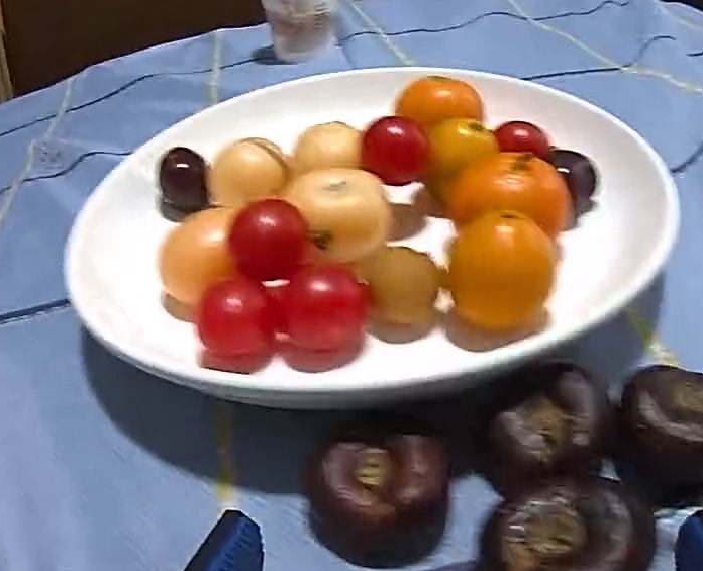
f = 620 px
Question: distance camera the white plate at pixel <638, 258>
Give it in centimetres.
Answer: About 20.2 cm.

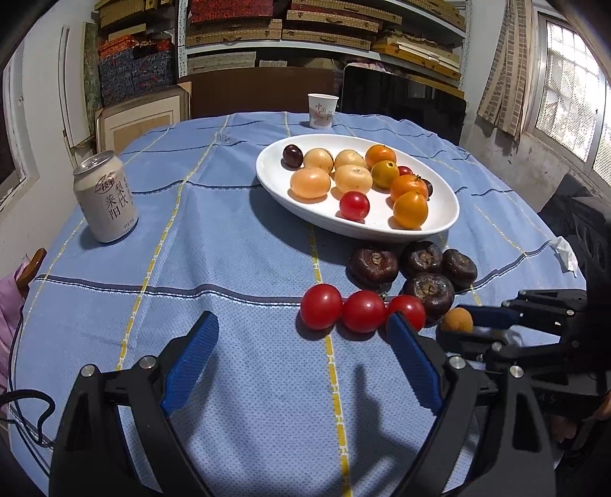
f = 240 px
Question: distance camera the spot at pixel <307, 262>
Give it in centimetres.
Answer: About 20.3 cm.

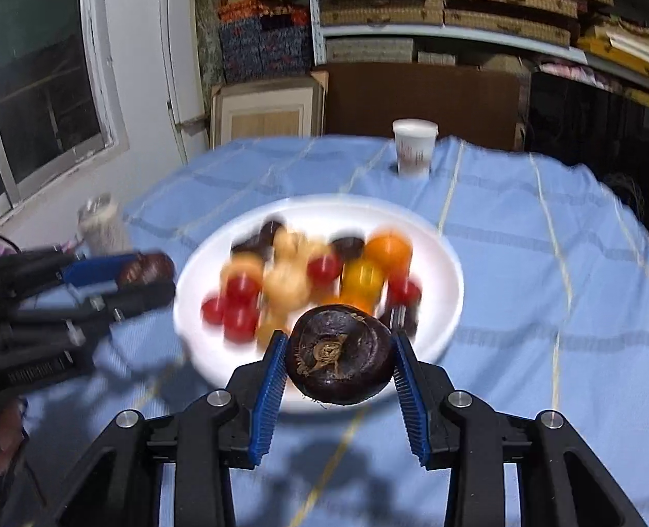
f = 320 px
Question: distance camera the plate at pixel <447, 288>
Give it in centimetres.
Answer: About 25.5 cm.

